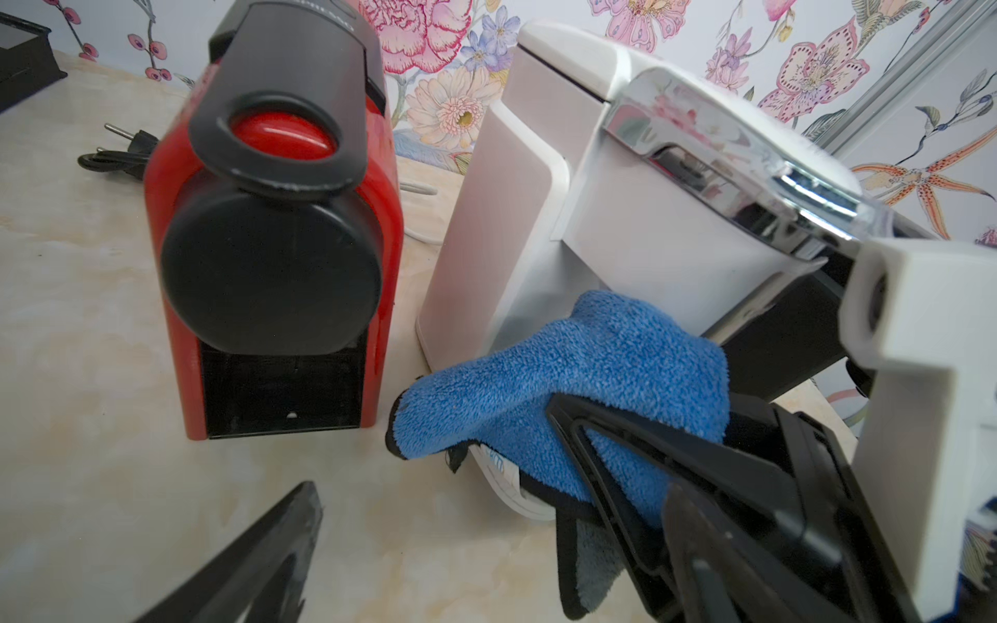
how much to nudge the hand left or right for the blue cloth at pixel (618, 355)
Answer in a sentence.
The horizontal offset in the image from the tool tip to the blue cloth is 0.043 metres to the right.
According to the camera on the gripper, do we move up or down to point at the blue cloth? Answer in a sentence.
In the wrist camera image, pointing straight at the blue cloth requires the gripper to move up.
Along the gripper's forward direction, how far do the fingertips have left to the blue cloth? Answer in a sentence.
The blue cloth lies ahead of the gripper tips, along the gripper axis, by 0.038 metres.
